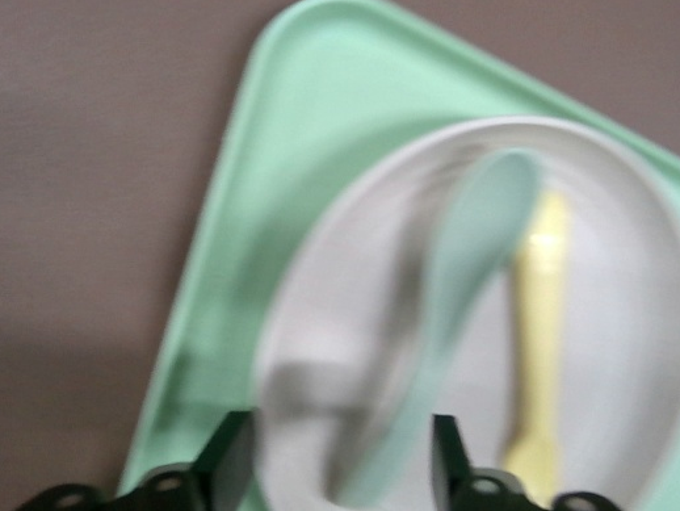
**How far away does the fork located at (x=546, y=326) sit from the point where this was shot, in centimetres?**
20.3 cm

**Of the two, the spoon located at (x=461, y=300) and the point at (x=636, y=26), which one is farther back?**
the point at (x=636, y=26)

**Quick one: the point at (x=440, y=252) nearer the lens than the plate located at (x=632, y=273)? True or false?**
true

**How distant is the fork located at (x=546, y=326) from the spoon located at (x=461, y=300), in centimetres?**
5.0 cm

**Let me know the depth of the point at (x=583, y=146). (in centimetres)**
19.0 cm

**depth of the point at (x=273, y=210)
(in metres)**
0.172 m

